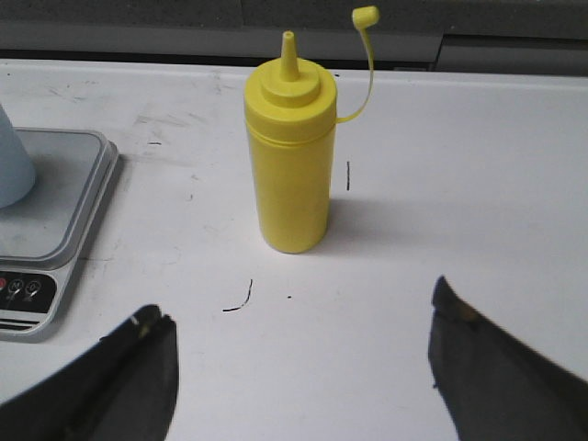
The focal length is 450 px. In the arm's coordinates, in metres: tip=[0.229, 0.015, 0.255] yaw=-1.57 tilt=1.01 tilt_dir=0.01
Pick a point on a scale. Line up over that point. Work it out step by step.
Scale: pixel (46, 227)
Where the gripper would land: below the picture
Offset right in the picture ≈ -0.216 m
Offset up in the picture ≈ 0.178 m
Picture right, in the arm's axes = (cos(yaw), sin(yaw)) = (cos(-1.57), sin(-1.57)) = (0.001, -1.000)
Picture up, in the arm's axes = (-sin(yaw), cos(yaw)) = (1.000, 0.001)
Move = offset right × picture right + offset up × picture up = -0.216 × (0.001, -1.000) + 0.178 × (1.000, 0.001) = (0.178, 0.216) m
Target = tip + move = (0.229, 0.015) + (0.178, 0.216) = (0.407, 0.231) m
Distance to move = √(0.178² + 0.216²) = 0.280 m
Lined up before moving (within 0.02 m)? 0.280 ≥ 0.02, so no
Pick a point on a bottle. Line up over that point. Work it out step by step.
Bottle: pixel (290, 92)
Where the gripper would land: below the picture
Offset right in the picture ≈ -0.004 m
Offset up in the picture ≈ 0.176 m
Picture right, in the arm's axes = (cos(yaw), sin(yaw)) = (cos(-1.57), sin(-1.57)) = (0.001, -1.000)
Picture up, in the arm's axes = (-sin(yaw), cos(yaw)) = (1.000, 0.001)
Move = offset right × picture right + offset up × picture up = -0.004 × (0.001, -1.000) + 0.176 × (1.000, 0.001) = (0.176, 0.004) m
Target = tip + move = (0.229, 0.015) + (0.176, 0.004) = (0.405, 0.019) m
Distance to move = √(0.176² + 0.004²) = 0.176 m
Lined up before moving (within 0.02 m)? 0.176 ≥ 0.02, so no
